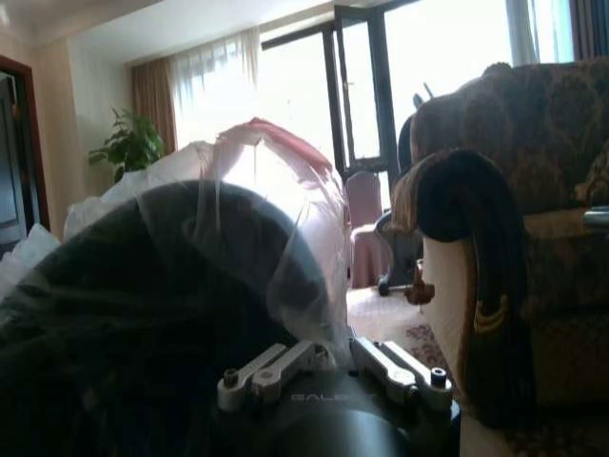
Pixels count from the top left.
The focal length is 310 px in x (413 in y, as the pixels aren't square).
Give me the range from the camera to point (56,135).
approx. 306.4 cm
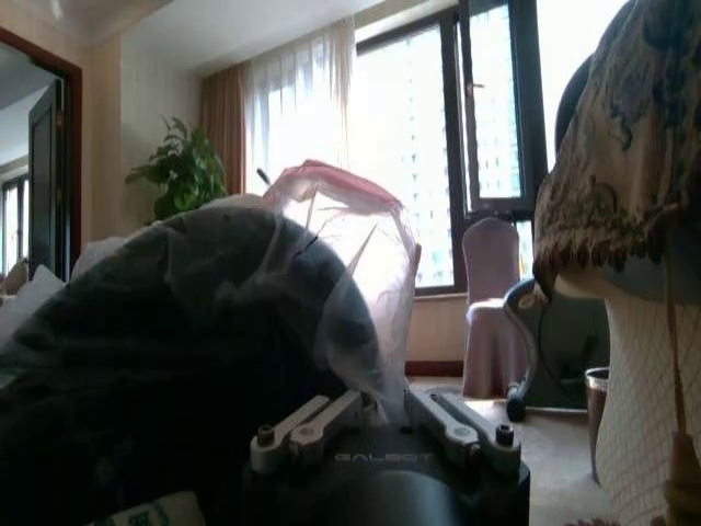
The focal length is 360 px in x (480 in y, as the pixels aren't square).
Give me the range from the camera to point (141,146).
approx. 300.4 cm
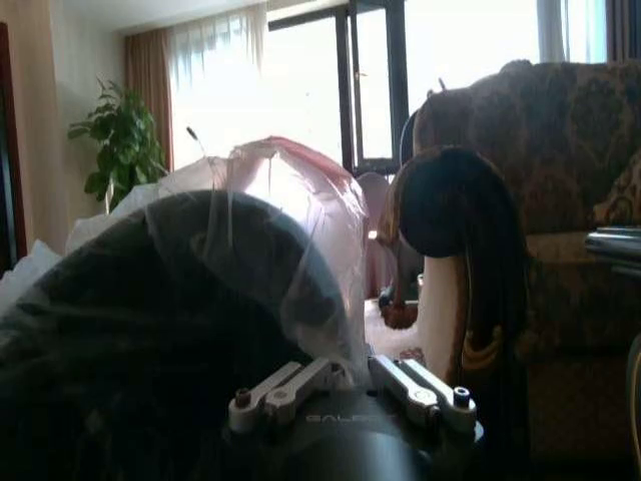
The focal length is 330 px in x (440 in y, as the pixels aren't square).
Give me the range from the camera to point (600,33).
approx. 280.4 cm
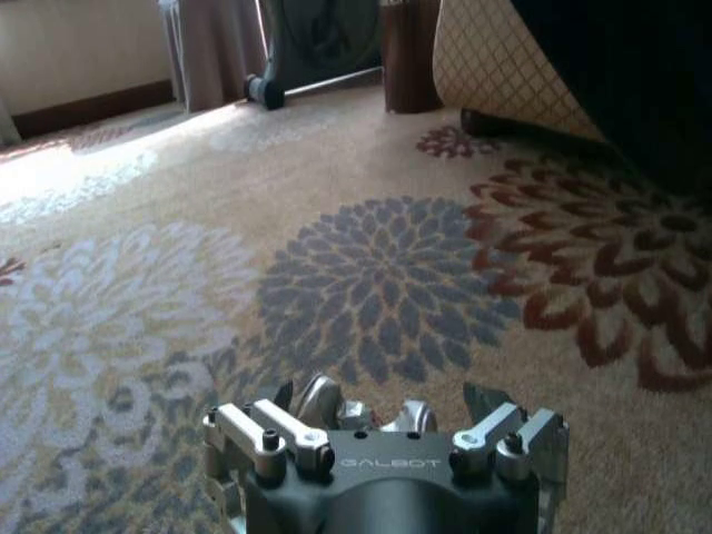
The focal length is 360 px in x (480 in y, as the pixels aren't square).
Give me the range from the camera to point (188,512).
approx. 28.0 cm
